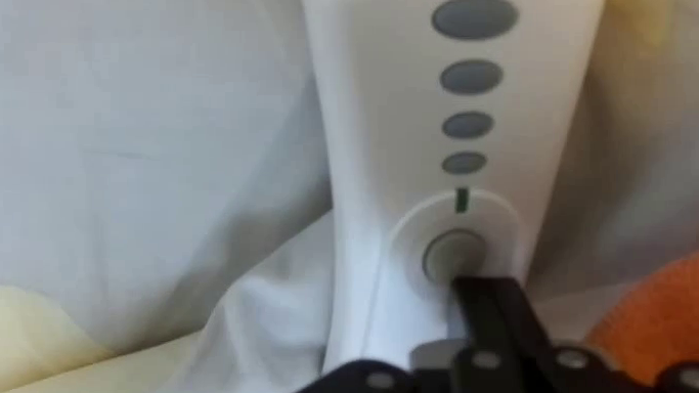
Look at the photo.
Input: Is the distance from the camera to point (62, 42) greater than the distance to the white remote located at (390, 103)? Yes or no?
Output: yes
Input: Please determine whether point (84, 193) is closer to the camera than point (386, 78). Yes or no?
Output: no
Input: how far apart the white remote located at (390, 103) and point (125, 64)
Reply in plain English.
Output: Point (125, 64) lies at a distance from the white remote located at (390, 103) of about 8.1 cm.
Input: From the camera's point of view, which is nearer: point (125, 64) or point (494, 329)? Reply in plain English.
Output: In the comparison between point (125, 64) and point (494, 329), the closer to the camera is point (494, 329).
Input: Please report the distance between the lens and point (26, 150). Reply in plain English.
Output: Along the camera's viewing axis, point (26, 150) is 21.2 cm out.
